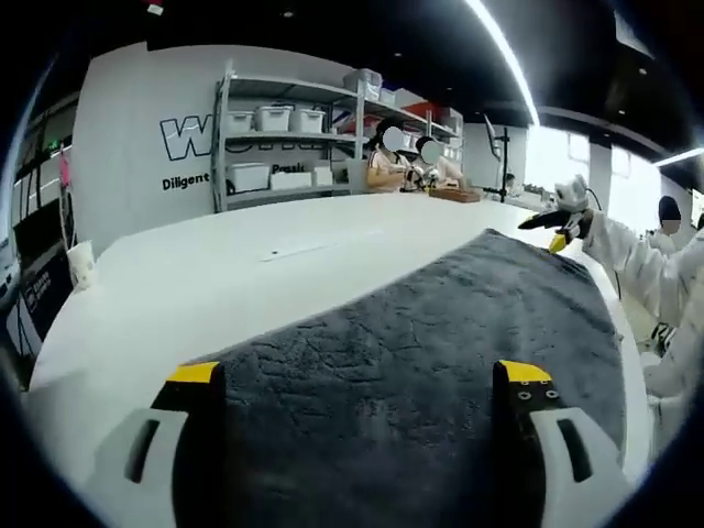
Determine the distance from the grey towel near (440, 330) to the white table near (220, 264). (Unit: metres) 0.338 m.
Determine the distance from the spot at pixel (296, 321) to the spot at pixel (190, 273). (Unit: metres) 0.227 m.
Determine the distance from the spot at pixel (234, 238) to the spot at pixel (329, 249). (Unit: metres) 0.238 m.
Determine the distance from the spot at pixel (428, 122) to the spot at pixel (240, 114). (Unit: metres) 2.921 m.
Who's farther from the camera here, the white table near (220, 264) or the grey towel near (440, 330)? The white table.
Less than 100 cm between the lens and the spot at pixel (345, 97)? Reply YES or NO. NO.
